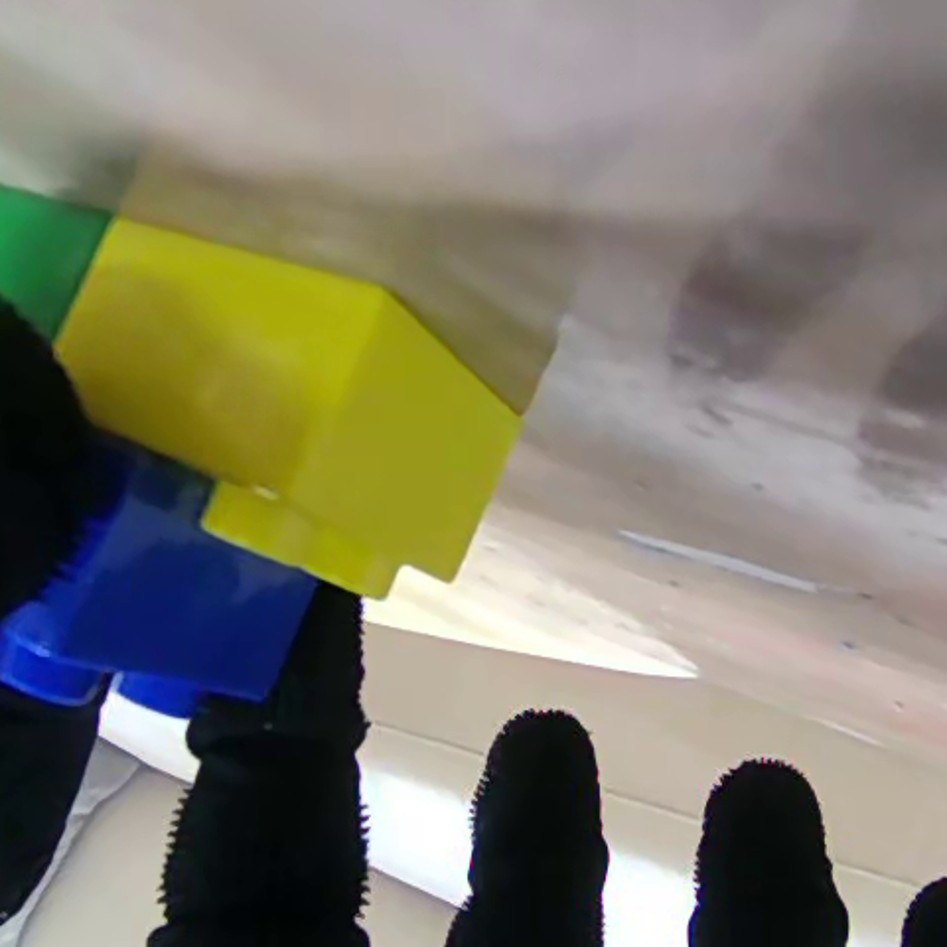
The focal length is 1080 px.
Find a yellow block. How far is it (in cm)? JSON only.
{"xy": [257, 362], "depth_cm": 8.4}
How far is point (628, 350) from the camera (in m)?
0.078
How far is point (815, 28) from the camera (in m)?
0.037
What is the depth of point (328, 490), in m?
0.084
